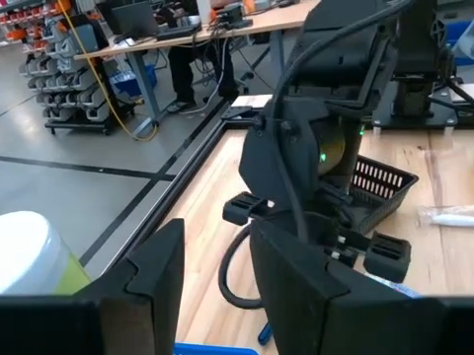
To tow the toothbrush @ (447,220) toward the nearer side edge of the picture, do you pull it left?
no
Suppose the left side of the image were blacked out. Would the toothbrush @ (447,220) be hidden?
no
A hand reaching in from which edge of the photo is less likely to knock the black basket @ (381,182), left or right?
left
